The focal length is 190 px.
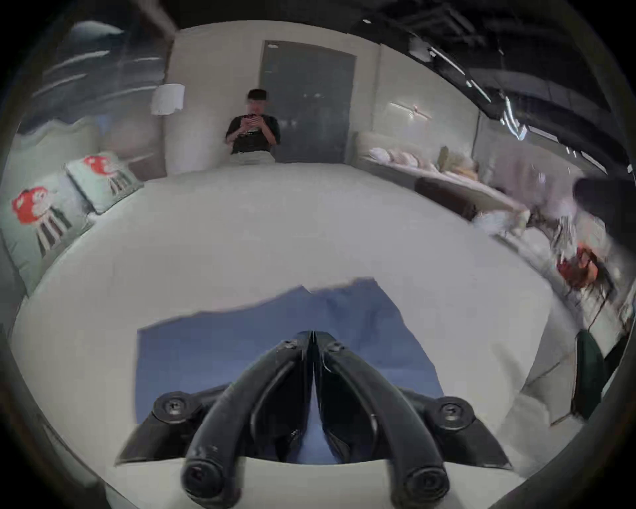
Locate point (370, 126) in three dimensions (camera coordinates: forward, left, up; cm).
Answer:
(265.1, -87.4, 217.2)

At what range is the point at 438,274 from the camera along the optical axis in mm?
283

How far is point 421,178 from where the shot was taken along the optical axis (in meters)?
1.670

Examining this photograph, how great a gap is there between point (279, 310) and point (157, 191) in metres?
0.900

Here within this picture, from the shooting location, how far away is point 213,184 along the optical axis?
0.674 m

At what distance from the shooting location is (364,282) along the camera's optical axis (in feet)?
0.835

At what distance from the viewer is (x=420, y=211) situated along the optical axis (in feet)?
1.867

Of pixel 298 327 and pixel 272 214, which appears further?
pixel 272 214

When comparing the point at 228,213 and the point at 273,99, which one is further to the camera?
the point at 273,99

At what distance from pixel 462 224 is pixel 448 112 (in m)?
4.507

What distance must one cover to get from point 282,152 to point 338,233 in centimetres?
267.7

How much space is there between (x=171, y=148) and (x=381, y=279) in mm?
3012

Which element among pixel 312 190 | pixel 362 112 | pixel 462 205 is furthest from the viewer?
pixel 362 112

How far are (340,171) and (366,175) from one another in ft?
0.531

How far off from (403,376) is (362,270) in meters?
0.168

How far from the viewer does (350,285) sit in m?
0.243

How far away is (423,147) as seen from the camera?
3060 mm

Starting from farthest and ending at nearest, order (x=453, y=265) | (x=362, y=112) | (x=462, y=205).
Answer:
(x=362, y=112) → (x=462, y=205) → (x=453, y=265)

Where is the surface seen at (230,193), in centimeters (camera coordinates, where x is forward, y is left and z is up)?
(56.9, 29.8, 20.6)

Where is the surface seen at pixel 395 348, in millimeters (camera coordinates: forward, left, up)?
(161, -75, -92)

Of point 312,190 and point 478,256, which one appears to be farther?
point 312,190

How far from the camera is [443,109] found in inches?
106.19

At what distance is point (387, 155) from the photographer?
2.465m
